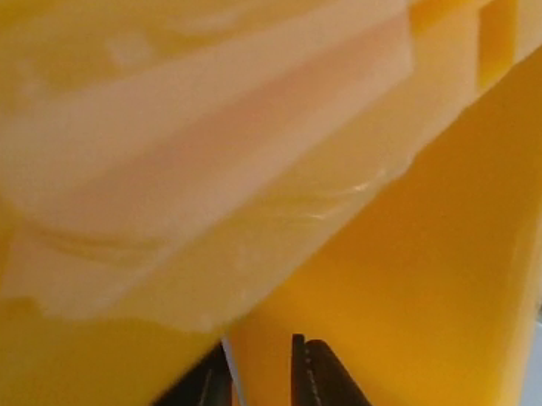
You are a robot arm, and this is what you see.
Looking at this photo, what's the depth of the spot at pixel (223, 380)?
A: 1.0 cm
B: 7.9 cm
C: 2.0 cm
D: 3.9 cm
=> B
Looking at this photo, what's the depth of the spot at pixel (282, 393)?
A: 24.2 cm
B: 13.4 cm
C: 43.9 cm
D: 7.4 cm
=> B
Looking at this photo, what's the depth of the spot at pixel (176, 403)?
A: 15.1 cm
B: 7.0 cm
=> B
Looking at this photo, what's the depth of the spot at pixel (465, 266)?
A: 16.6 cm
B: 9.7 cm
=> B
